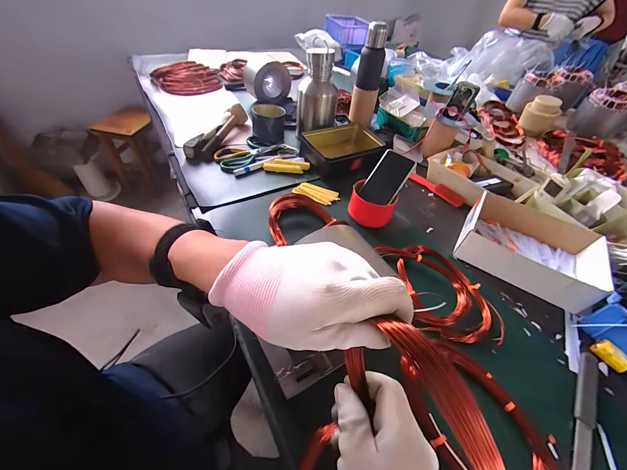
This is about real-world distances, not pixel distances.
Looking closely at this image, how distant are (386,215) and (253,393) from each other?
0.84 metres

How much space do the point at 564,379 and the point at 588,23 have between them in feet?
6.17

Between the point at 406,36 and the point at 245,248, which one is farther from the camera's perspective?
the point at 406,36

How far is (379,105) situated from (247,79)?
55.4 centimetres

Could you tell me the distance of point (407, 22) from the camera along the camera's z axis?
2.18 m

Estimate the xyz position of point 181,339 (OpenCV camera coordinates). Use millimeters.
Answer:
(-272, 216, 555)

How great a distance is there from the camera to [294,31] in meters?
1.92

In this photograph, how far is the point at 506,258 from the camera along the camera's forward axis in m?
0.52

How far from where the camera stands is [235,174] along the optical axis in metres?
0.71

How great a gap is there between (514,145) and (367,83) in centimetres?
63.5

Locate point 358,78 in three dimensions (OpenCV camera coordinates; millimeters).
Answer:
(144, -496, 851)

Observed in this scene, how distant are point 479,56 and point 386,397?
5.752ft

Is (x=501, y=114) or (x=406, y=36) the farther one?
(x=406, y=36)

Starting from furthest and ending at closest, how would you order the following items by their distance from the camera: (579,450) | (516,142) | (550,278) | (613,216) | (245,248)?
(516,142), (613,216), (550,278), (579,450), (245,248)

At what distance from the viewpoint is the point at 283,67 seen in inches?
37.24

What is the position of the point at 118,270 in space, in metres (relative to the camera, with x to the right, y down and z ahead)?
(-0.218, 0.040, 0.301)

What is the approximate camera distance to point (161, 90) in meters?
1.04

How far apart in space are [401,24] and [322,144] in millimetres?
2060

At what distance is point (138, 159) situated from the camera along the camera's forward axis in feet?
5.31

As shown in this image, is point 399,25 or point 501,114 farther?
point 399,25

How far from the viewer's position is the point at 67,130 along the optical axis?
1.49m

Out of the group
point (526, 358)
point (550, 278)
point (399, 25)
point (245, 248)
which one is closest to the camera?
point (245, 248)

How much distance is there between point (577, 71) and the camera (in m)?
1.20
